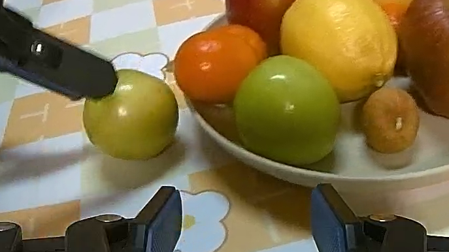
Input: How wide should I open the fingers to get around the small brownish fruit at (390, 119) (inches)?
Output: It measures about 1.0 inches.
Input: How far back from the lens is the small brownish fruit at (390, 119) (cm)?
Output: 20.2 centimeters, roughly.
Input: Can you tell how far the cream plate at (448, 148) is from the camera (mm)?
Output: The camera is 210 millimeters from the cream plate at (448, 148).
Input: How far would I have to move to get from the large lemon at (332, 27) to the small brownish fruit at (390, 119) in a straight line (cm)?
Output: Just about 5.0 centimeters.
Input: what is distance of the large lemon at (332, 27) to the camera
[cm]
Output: I'd say 22.1 centimeters.
